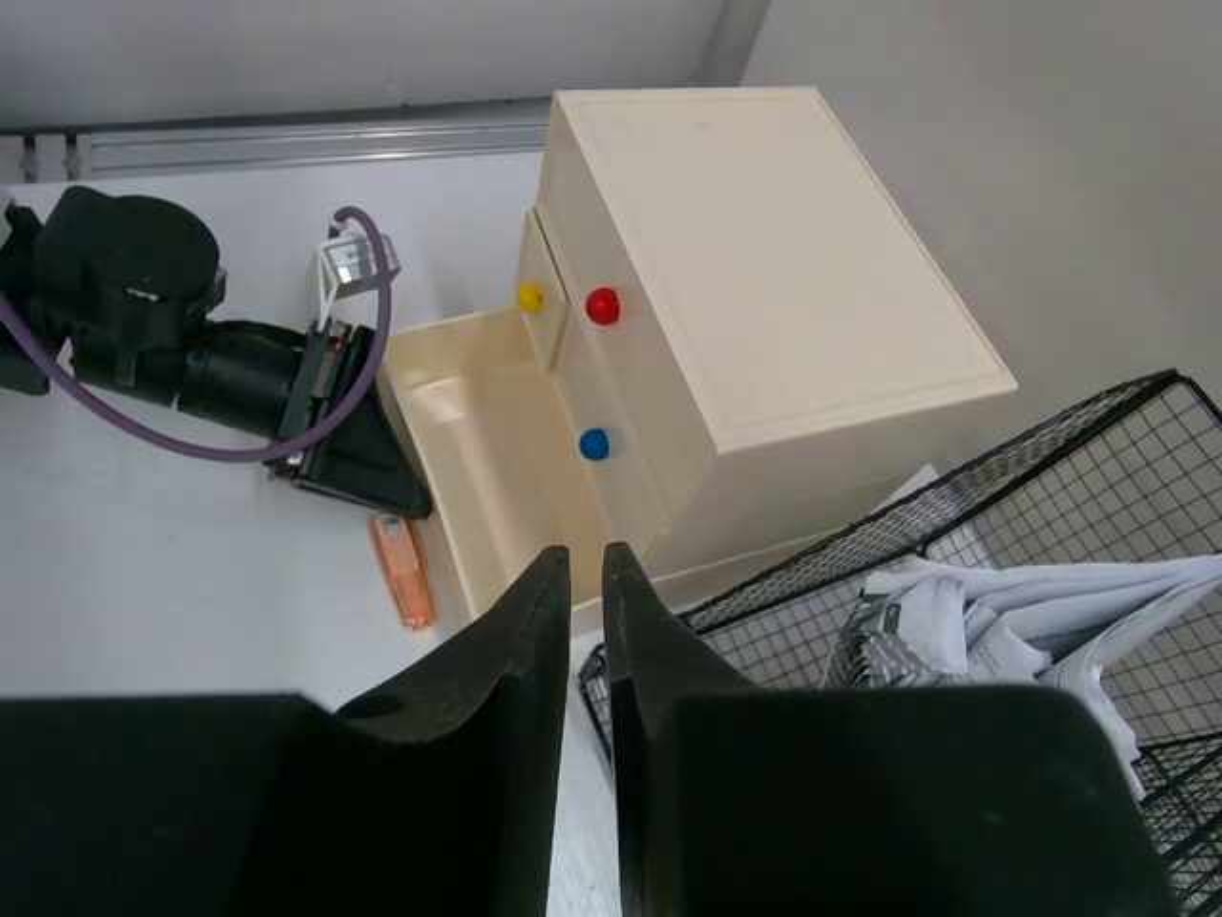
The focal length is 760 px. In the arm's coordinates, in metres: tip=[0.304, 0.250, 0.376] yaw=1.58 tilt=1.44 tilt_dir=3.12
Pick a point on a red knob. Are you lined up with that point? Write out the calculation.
Red knob: pixel (600, 304)
Where the gripper would land, going straight down: (457, 810)
Gap right in the picture ≈ 0.034 m
Gap up in the picture ≈ 0.207 m
Picture right, in the arm's axes = (cos(yaw), sin(yaw)) = (cos(1.58), sin(1.58)) = (-0.009, 1.000)
Picture up, in the arm's axes = (-sin(yaw), cos(yaw)) = (-1.000, -0.009)
Move = gap right × picture right + gap up × picture up = 0.034 × (-0.009, 1.000) + 0.207 × (-1.000, -0.009) = (-0.207, 0.032) m
New position = tip + move = (0.304, 0.250) + (-0.207, 0.032) = (0.097, 0.282) m
Distance to move = √((-0.207)² + 0.032²) = 0.209 m
Lined up (within 0.02 m)? 0.209 ≥ 0.02, so no
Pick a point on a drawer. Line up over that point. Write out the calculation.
Drawer: pixel (625, 491)
Where the gripper would land, going straight down: (457, 810)
Gap right in the picture ≈ 0.067 m
Gap up in the picture ≈ 0.147 m
Picture right, in the arm's axes = (cos(yaw), sin(yaw)) = (cos(1.58), sin(1.58)) = (-0.009, 1.000)
Picture up, in the arm's axes = (-sin(yaw), cos(yaw)) = (-1.000, -0.009)
Move = gap right × picture right + gap up × picture up = 0.067 × (-0.009, 1.000) + 0.147 × (-1.000, -0.009) = (-0.148, 0.066) m
New position = tip + move = (0.304, 0.250) + (-0.148, 0.066) = (0.156, 0.316) m
Distance to move = √((-0.148)² + 0.066²) = 0.162 m
Already lined up (within 0.02 m)? 0.162 ≥ 0.02, so no
